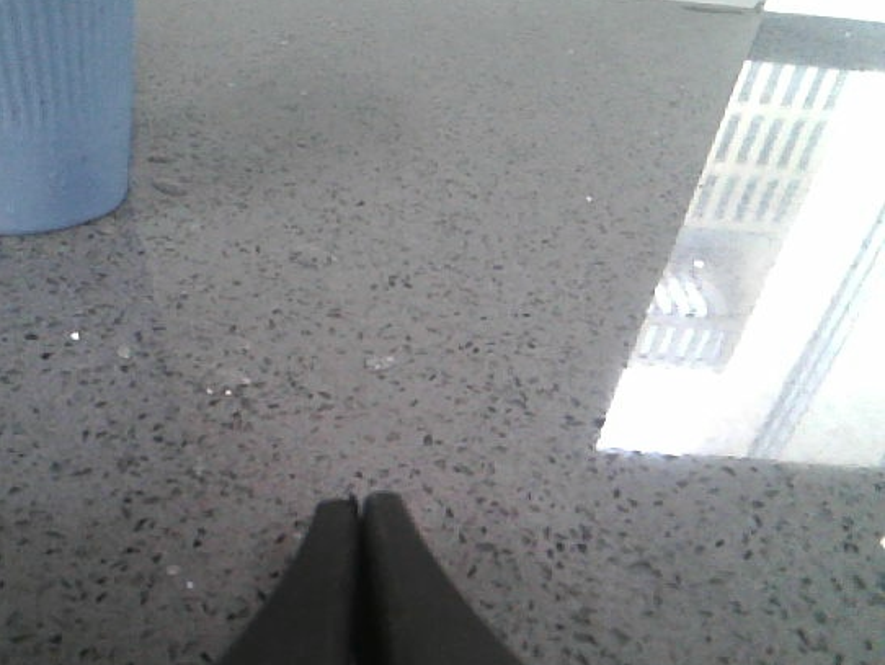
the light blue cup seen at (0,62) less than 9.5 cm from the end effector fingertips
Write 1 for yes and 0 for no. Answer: 0
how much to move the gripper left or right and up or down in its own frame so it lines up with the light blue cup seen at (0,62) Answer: left: 8.7 cm and up: 6.5 cm
